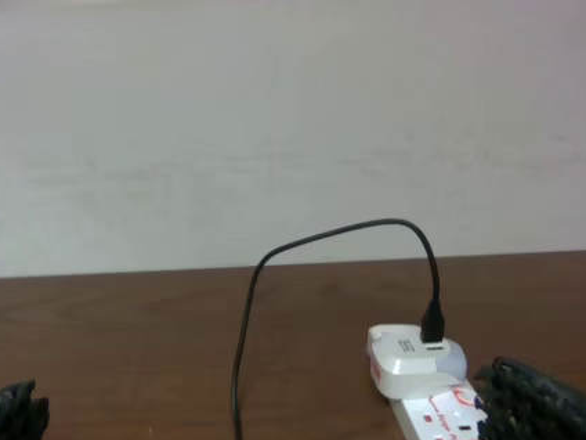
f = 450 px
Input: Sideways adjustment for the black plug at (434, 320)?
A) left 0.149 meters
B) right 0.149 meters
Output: B
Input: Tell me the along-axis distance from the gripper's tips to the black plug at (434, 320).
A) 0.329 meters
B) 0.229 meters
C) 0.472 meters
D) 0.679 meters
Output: B
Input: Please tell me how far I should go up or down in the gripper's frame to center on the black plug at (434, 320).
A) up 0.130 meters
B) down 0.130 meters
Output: B
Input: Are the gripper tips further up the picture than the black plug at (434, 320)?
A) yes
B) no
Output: B
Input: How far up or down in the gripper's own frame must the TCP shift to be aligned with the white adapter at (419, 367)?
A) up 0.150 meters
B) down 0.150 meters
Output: B
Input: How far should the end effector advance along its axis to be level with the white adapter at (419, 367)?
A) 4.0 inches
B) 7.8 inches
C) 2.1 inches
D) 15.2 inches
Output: B
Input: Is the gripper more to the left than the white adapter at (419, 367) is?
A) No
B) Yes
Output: B
